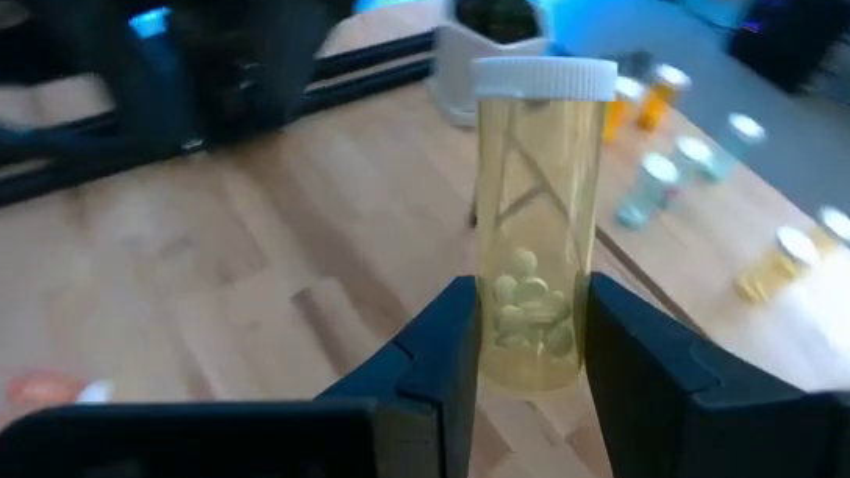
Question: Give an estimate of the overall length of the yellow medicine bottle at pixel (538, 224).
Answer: 63 millimeters.

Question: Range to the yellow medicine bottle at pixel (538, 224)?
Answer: 95 millimeters.

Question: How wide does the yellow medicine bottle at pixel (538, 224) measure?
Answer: 23 millimeters.

